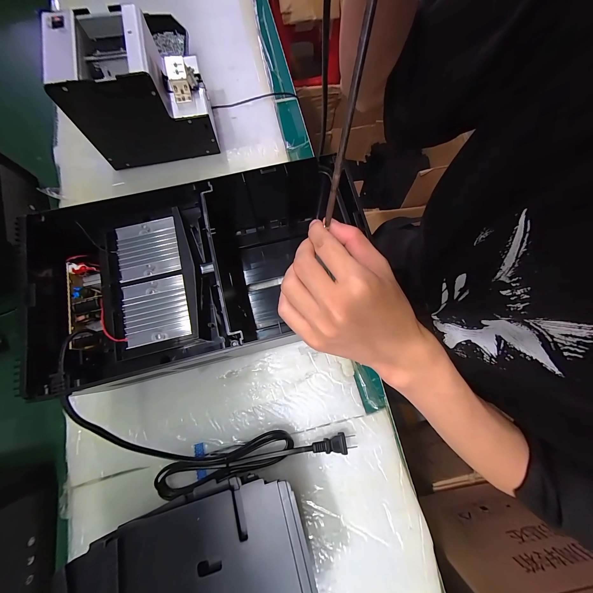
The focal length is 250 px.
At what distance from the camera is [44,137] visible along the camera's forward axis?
48.06 inches

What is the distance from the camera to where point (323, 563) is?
0.305 meters

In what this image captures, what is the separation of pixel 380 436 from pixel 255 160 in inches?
18.85

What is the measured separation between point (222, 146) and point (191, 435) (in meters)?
0.467

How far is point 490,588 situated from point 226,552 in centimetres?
38.3

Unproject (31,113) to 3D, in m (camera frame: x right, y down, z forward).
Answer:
(-1.171, -0.809, 1.124)

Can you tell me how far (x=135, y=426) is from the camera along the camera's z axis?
1.106ft

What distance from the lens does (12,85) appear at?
3.347 ft

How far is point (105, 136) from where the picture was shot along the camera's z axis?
1.230 ft

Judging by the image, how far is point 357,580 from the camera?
302mm

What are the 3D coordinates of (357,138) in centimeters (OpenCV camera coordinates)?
(29.4, -76.1, 122.4)

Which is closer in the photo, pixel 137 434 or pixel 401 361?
pixel 401 361

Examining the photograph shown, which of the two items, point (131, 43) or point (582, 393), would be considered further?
point (131, 43)

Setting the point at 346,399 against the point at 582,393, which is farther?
the point at 346,399

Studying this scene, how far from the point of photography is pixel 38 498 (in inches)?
12.37

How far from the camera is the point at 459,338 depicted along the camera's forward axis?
28.9cm

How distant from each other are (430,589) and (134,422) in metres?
0.419

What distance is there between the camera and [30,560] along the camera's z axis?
0.290 meters

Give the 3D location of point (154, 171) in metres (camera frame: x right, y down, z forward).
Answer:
(-0.247, -0.217, 0.441)

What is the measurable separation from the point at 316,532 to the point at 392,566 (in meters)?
0.098

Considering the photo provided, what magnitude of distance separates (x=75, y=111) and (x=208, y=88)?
241mm
